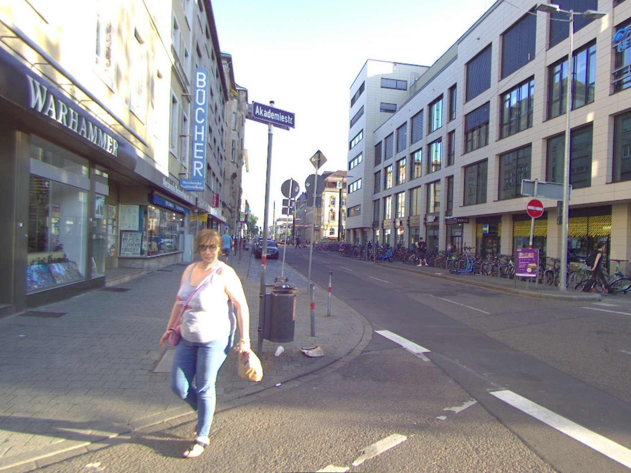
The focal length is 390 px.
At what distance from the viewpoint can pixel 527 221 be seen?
90.2 ft

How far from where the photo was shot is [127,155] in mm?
9998

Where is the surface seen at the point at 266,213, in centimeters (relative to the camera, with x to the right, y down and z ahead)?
(-65, -30, 518)

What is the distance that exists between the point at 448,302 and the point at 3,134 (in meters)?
9.46

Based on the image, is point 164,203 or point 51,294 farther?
point 164,203

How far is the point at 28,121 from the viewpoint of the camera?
20.6 feet

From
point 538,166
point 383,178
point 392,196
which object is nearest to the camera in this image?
point 538,166

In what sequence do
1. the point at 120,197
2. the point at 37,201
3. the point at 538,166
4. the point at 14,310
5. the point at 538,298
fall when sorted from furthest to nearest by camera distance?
the point at 538,166, the point at 120,197, the point at 538,298, the point at 37,201, the point at 14,310

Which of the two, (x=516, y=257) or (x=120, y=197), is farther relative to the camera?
(x=120, y=197)

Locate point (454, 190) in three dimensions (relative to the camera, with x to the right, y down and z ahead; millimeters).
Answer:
(12529, -3952, 34547)

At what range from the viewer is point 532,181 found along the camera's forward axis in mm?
24738

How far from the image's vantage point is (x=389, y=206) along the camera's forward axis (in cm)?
5491

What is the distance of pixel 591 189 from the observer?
20.3m

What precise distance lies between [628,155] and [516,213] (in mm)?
23770

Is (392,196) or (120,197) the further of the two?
(392,196)

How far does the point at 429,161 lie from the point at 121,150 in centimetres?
3959

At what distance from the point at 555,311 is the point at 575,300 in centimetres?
264

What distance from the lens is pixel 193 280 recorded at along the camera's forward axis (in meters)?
2.88

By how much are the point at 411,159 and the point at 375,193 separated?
12.7 m

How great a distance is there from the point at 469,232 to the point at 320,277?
75.2ft

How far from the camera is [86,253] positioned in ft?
30.2

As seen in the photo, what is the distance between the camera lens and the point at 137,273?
12975 mm

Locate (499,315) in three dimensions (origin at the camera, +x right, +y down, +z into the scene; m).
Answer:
(3.91, 1.61, 8.11)
